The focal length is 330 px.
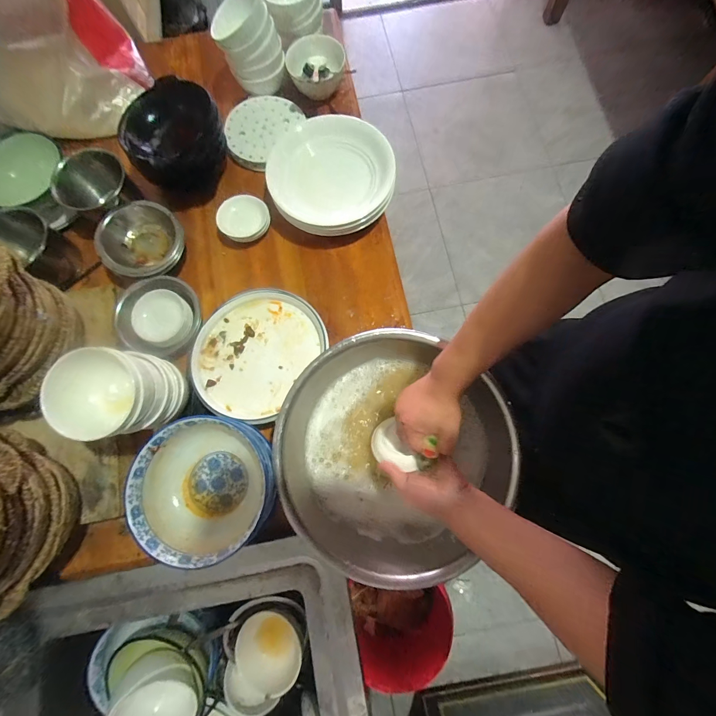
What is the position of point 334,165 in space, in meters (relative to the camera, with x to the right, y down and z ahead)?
(-0.047, -0.380, 0.642)

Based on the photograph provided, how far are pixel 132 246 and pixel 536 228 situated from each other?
150.0 centimetres

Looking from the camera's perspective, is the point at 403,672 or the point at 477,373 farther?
the point at 403,672

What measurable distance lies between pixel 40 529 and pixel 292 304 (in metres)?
0.482

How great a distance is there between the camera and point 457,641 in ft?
3.628

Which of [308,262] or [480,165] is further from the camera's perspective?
[480,165]

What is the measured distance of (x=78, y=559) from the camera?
1.786 ft

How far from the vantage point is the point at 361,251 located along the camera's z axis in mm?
654

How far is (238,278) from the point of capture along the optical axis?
25.94 inches

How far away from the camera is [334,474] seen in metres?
0.548

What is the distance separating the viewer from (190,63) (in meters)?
0.791

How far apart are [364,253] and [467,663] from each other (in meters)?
1.354

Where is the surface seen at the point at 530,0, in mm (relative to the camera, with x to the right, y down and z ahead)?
(919, -1902, 1733)

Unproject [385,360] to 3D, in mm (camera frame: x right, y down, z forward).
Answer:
(50, 4, 580)

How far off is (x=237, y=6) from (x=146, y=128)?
27.8cm

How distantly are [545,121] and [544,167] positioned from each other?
229 millimetres

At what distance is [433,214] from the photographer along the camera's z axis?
145.9cm

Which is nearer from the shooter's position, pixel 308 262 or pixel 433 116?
pixel 308 262

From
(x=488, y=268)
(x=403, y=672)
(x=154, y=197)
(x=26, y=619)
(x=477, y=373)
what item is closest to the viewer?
(x=477, y=373)

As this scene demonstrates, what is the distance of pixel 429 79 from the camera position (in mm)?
1702

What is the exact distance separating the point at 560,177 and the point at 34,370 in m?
1.926

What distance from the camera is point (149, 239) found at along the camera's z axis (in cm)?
65.4

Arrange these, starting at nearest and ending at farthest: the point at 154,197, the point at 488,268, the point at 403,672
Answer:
the point at 154,197 → the point at 403,672 → the point at 488,268
